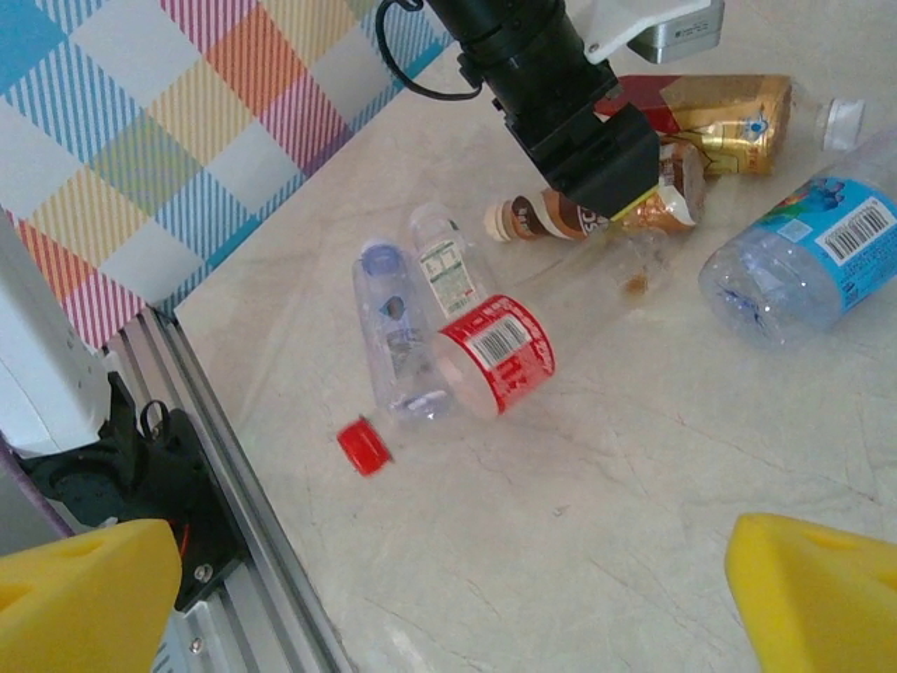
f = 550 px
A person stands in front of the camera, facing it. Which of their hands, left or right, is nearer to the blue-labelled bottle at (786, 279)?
left
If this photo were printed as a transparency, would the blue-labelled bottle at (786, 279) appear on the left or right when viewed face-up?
right
